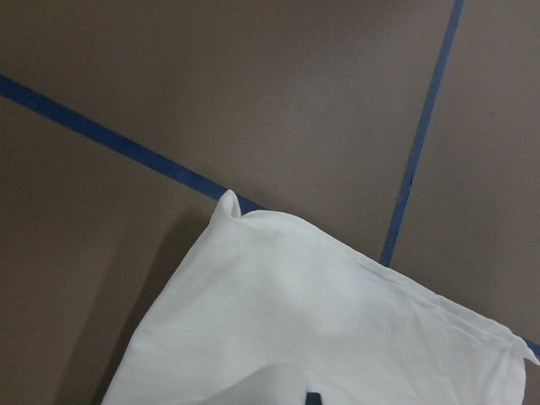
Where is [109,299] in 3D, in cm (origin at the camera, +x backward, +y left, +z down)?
(-21.3, 8.8, 5.2)

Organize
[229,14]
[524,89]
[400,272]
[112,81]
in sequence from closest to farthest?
[112,81] < [229,14] < [400,272] < [524,89]

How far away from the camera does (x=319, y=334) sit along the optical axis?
25.3cm

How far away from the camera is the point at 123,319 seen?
21.5 cm

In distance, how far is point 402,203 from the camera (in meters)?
0.304

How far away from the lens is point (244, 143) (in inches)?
10.07

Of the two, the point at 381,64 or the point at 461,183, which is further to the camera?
the point at 461,183

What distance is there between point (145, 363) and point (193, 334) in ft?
0.094

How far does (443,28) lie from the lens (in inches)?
13.59

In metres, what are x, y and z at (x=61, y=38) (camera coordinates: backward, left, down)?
(-0.216, 0.116, -0.092)

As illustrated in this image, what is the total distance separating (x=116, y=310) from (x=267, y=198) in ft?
0.369

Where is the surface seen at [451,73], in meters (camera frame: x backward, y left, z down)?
(-0.345, -0.160, -0.115)

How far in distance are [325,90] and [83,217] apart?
0.183 meters

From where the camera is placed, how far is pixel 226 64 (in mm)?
256

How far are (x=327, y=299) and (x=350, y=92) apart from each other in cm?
15.3

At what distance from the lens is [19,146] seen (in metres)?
0.203

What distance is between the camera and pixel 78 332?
20.5cm

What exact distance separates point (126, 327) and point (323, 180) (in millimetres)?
157

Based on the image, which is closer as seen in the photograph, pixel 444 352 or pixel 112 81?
pixel 112 81

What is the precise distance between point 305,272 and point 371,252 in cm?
6.4

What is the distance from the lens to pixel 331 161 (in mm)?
281

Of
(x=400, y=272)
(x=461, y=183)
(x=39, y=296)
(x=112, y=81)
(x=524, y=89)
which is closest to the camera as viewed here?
(x=39, y=296)

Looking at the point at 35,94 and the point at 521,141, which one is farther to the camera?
the point at 521,141
